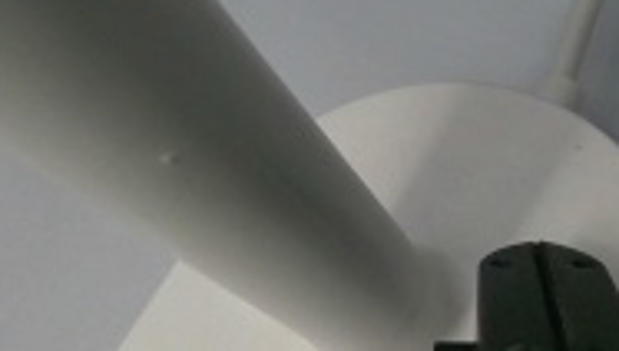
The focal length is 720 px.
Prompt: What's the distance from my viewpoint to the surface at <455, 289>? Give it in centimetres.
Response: approximately 10.9 cm

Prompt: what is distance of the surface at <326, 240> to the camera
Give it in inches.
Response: approximately 3.3 in

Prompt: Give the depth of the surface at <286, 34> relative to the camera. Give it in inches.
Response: approximately 8.2 in

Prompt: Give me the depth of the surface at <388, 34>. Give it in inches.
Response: approximately 7.5 in

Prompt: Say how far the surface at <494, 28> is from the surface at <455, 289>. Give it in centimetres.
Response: approximately 8.9 cm

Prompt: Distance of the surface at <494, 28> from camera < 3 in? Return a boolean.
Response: false

